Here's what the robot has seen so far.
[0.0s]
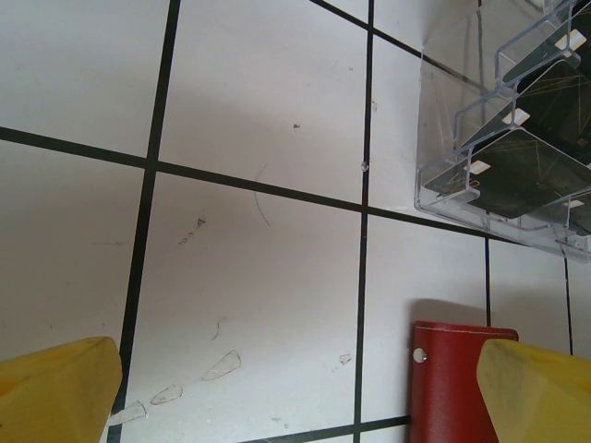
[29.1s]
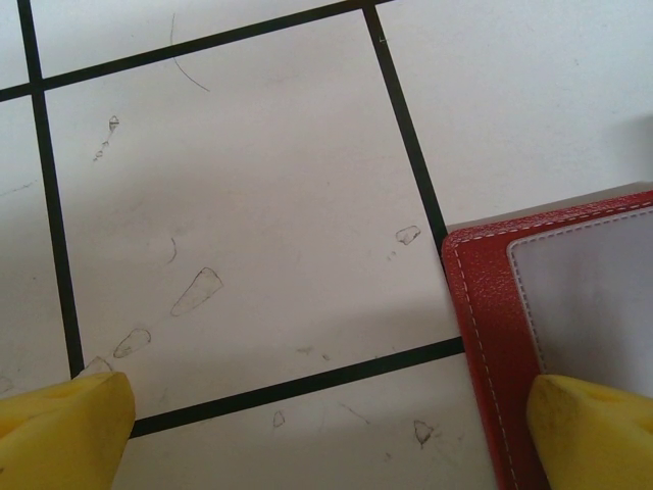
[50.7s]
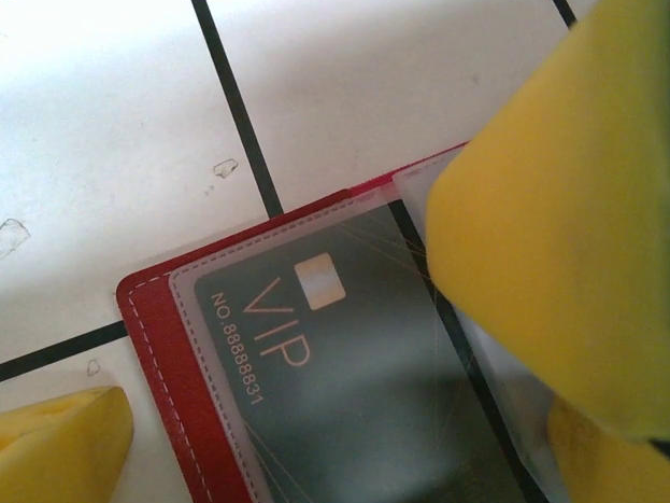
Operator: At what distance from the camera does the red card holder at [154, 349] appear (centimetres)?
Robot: 8.9
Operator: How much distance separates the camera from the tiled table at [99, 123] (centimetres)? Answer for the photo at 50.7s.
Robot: 11.0
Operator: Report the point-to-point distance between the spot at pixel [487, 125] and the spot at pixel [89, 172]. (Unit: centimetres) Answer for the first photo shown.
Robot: 17.0
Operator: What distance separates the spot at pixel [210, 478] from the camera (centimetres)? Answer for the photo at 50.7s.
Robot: 8.8
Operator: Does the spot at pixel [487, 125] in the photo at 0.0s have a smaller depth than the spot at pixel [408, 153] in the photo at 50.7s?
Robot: no
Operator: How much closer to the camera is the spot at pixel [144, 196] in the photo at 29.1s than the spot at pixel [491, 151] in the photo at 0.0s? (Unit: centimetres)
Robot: 6.4
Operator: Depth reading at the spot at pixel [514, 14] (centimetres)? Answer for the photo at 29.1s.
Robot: 11.5
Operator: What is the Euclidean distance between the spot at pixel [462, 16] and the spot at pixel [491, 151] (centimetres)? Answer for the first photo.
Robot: 12.7
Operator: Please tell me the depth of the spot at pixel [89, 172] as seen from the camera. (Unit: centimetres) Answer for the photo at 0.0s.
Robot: 12.1
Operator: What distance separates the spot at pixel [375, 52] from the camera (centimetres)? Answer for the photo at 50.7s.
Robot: 11.9
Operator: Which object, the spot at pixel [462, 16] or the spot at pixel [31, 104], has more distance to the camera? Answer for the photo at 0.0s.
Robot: spot at pixel [462, 16]
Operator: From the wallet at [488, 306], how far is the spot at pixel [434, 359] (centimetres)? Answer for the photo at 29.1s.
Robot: 1.9
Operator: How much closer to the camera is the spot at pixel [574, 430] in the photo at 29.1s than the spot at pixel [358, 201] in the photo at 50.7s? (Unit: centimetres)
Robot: 2.3
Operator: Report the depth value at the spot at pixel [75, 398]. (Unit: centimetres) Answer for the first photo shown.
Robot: 7.7
